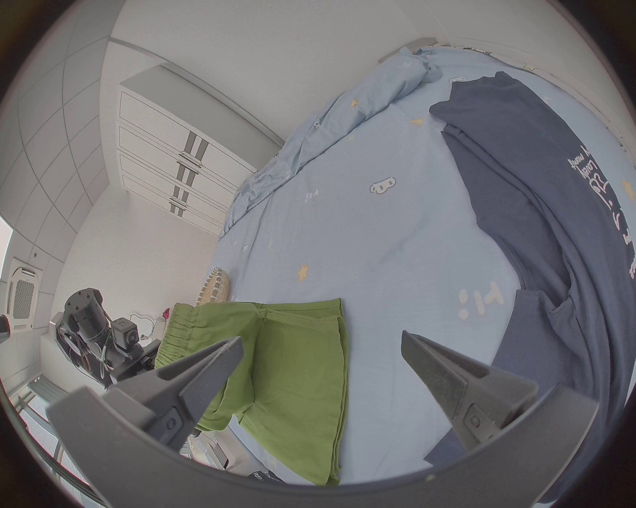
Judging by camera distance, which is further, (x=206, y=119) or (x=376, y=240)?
(x=206, y=119)

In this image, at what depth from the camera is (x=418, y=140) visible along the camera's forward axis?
0.898 ft

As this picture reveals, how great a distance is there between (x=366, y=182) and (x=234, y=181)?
1.508 m

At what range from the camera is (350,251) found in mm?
292

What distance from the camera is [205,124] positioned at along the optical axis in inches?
39.45

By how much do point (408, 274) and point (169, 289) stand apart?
354.6 cm

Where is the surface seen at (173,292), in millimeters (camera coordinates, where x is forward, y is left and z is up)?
(2463, 2562, -672)

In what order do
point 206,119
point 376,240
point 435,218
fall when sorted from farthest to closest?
point 206,119 → point 376,240 → point 435,218

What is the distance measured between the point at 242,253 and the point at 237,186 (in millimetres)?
1120

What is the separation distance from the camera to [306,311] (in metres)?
0.296

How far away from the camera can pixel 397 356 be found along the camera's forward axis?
0.564 ft

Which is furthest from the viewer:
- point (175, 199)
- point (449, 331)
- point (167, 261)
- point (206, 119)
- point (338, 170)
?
point (167, 261)

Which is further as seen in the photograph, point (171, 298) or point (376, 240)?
point (171, 298)

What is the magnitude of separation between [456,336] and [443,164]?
255 mm

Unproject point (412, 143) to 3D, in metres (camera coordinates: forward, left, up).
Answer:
(0.283, -0.194, 0.227)

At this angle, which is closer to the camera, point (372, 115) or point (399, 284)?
point (399, 284)

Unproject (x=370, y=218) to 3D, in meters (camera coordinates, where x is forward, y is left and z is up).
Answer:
(0.291, -0.094, 0.064)

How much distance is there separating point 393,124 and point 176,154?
5.722 feet

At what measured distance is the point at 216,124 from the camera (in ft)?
3.525

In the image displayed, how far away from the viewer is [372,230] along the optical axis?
0.278 meters

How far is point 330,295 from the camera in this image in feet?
0.930

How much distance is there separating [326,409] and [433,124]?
1.757 feet

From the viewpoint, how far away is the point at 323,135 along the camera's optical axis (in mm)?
547
